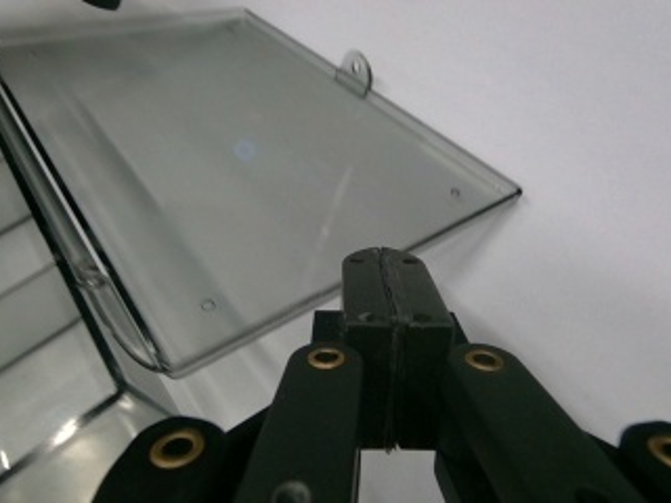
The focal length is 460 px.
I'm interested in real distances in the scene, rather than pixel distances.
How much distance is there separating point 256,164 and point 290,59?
0.071 metres

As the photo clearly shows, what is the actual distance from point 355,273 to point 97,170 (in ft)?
0.489

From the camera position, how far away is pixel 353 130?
185 mm

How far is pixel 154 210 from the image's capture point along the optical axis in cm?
17.2

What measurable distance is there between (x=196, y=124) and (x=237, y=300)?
0.310 feet

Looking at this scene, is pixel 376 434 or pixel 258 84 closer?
pixel 376 434

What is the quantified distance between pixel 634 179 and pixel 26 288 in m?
0.214

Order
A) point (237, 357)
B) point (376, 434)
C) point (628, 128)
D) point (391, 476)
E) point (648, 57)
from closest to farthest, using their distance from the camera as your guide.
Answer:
point (376, 434)
point (391, 476)
point (237, 357)
point (628, 128)
point (648, 57)

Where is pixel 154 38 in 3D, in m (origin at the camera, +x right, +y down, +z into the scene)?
(-0.100, -0.117, 0.248)

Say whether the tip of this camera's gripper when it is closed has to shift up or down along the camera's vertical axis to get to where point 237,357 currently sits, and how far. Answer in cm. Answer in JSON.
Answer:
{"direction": "down", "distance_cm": 2.5}

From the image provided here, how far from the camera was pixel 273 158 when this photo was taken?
7.14 inches

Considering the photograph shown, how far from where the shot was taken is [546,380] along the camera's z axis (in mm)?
121

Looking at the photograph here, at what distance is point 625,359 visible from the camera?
0.122 m

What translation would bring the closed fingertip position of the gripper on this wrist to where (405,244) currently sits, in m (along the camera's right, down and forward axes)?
(0.015, -0.009, 0.038)

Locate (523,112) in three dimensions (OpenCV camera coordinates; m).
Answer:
(0.074, -0.055, 0.181)

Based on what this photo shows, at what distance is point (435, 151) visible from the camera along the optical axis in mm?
173

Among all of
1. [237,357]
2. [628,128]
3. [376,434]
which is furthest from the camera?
[628,128]

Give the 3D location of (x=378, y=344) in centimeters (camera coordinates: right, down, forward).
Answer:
(0.7, 1.5, 7.3)

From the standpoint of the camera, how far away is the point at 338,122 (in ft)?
0.620

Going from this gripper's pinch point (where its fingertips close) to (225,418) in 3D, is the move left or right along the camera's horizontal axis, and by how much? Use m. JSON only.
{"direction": "left", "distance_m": 0.038}

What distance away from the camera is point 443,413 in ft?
0.241

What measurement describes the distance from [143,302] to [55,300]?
0.107 feet

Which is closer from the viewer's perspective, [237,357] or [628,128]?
[237,357]

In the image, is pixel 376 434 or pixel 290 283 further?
pixel 290 283

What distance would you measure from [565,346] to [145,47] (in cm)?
24.4

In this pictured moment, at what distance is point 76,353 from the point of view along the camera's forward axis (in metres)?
0.141

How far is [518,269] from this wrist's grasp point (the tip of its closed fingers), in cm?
5.6
